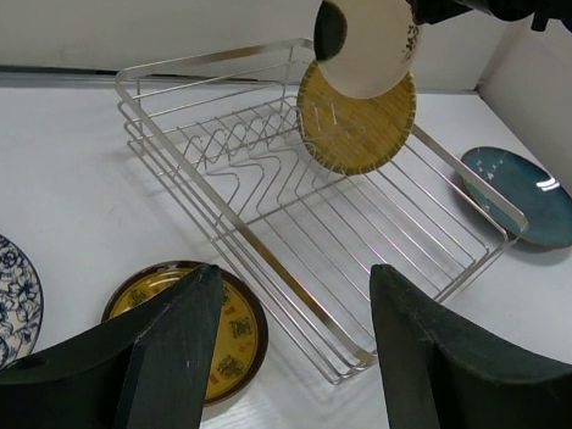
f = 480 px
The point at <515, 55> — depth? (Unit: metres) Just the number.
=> 0.942
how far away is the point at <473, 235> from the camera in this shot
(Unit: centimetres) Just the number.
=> 66.7
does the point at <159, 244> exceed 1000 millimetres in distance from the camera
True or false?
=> False.
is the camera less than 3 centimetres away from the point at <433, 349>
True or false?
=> False.
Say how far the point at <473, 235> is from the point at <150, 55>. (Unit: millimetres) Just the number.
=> 529
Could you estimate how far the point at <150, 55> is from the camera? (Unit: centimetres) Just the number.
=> 69.2
